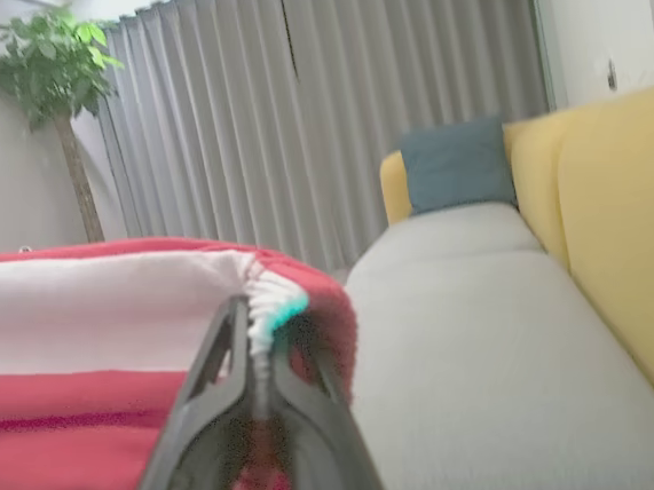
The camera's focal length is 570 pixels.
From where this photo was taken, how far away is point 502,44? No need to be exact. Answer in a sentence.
It's roughly 3.5m from the lens.

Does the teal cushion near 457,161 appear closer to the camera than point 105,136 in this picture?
Yep.

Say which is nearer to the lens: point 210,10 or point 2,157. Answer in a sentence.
That's point 2,157.

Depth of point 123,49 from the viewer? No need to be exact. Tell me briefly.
4.0m, roughly.

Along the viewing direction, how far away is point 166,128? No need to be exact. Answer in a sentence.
I'd say 4.0m.

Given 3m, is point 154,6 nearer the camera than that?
Nope.

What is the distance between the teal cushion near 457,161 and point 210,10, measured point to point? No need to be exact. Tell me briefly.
About 2.2m, straight-line.

